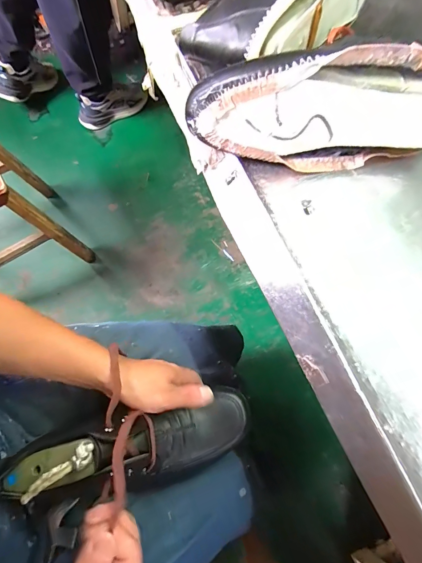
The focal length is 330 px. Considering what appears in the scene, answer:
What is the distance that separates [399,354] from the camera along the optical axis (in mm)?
314

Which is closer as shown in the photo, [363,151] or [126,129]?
[363,151]

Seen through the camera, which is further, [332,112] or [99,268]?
[99,268]

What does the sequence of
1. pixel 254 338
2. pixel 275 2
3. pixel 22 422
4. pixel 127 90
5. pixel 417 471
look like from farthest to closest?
1. pixel 127 90
2. pixel 254 338
3. pixel 22 422
4. pixel 275 2
5. pixel 417 471

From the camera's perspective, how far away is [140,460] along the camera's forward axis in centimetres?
32.7

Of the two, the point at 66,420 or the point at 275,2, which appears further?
the point at 66,420

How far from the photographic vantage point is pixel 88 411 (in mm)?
404

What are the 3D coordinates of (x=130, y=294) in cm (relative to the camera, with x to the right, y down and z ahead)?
(-24.8, 3.9, 96.8)

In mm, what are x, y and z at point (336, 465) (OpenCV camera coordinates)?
(300, 453, 842)

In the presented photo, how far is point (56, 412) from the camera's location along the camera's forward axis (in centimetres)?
39.1

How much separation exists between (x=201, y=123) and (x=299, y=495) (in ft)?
2.928

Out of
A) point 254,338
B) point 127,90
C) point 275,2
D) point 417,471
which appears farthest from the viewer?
point 127,90

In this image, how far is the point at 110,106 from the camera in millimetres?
1086

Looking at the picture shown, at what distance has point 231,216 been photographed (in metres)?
0.368

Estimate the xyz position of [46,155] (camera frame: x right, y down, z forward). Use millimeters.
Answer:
(-584, -442, 1095)

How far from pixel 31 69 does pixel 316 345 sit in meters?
1.272

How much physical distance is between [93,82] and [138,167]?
27.5cm

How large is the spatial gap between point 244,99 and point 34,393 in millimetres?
399

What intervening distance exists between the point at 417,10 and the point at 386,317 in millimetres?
465

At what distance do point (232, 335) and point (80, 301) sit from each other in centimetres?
49.5

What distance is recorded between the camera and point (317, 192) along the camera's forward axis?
356mm

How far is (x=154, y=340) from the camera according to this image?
0.454 meters

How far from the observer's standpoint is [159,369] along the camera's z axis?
0.373m
